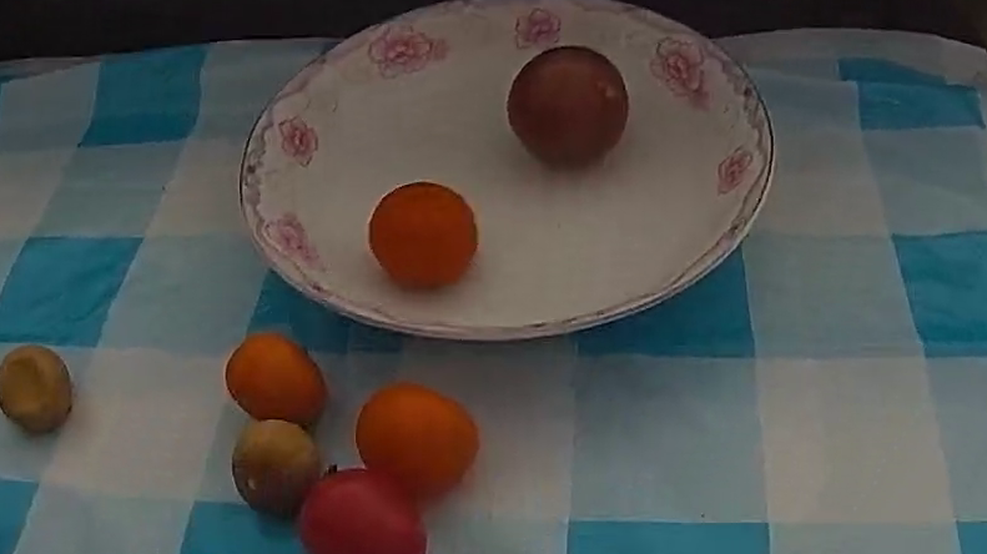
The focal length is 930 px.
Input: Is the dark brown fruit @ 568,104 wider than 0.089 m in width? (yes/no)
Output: no
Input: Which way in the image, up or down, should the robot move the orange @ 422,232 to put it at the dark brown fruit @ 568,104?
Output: up
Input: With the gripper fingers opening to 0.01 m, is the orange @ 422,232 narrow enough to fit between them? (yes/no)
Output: no
